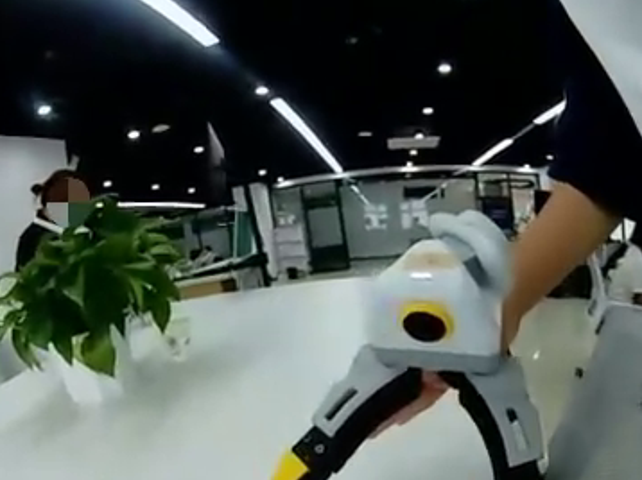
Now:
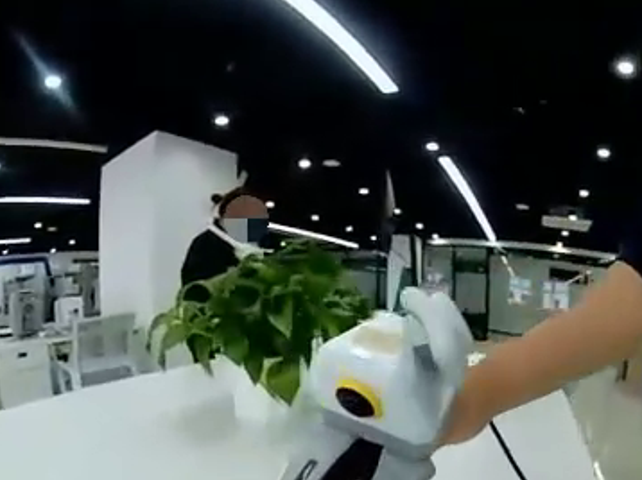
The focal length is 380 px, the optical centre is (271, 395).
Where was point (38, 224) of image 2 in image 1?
out of view
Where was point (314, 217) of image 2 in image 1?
[155, 186]
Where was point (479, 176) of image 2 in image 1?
[316, 112]
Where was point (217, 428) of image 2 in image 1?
[57, 422]
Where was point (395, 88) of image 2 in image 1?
[216, 40]
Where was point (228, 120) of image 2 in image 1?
[51, 109]
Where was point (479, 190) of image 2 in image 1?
[318, 126]
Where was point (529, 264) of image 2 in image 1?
[382, 188]
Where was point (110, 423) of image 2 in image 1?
out of view
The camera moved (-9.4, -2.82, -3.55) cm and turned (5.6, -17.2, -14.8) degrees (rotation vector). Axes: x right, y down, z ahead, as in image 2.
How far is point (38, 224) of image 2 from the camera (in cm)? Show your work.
Same point in image 1: out of view, so can't triangulate
Depth ≈ 449.1 cm
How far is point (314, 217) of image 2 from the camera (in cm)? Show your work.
Same point in image 1: (155, 186)
Lens distortion: too large to triangulate
Depth ≈ 515.7 cm
